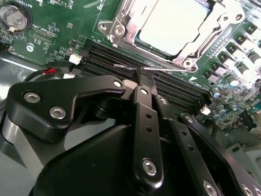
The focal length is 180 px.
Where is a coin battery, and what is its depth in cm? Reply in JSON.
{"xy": [14, 16], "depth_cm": 13.8}
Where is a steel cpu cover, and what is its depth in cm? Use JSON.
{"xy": [127, 11], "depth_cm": 13.4}
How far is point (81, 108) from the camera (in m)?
0.10
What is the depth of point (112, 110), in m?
0.11
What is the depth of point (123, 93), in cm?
11.2
